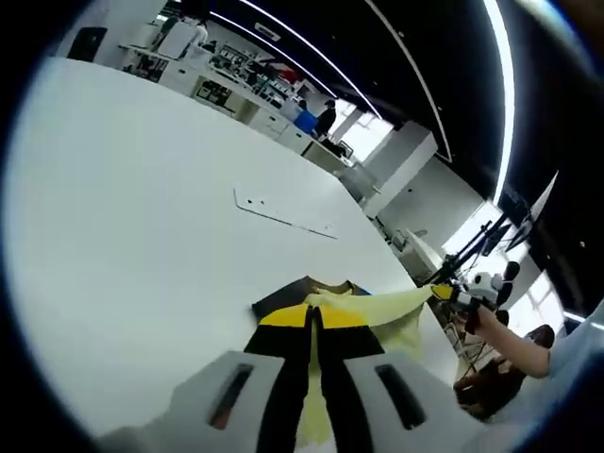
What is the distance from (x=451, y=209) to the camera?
13.076ft

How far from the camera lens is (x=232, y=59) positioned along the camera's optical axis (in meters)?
3.726

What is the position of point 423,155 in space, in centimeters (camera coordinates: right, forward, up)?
(256.5, 389.0, 152.8)

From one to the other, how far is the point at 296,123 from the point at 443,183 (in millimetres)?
4015

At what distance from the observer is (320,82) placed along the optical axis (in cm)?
538.0

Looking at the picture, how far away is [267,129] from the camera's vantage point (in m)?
2.040

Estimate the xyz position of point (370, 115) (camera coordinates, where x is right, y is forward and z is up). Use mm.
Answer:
(1844, 5448, 3336)

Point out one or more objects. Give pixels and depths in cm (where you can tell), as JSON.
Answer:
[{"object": "pale yellow garment", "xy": [377, 310]}, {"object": "white table", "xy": [141, 236], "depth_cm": 16.2}]

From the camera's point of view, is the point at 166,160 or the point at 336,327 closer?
the point at 336,327

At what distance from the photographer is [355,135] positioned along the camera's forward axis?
563.0cm

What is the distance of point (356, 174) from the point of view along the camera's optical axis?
113.04 inches

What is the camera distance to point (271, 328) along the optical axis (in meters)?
0.082

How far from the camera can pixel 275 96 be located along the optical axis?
469.5 centimetres

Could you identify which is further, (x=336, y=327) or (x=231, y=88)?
(x=231, y=88)

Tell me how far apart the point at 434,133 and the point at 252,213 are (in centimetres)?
487.2

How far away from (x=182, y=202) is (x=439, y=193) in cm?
529.6

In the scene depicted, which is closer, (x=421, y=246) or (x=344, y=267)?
(x=344, y=267)

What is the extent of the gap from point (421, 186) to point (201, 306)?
17.786 ft
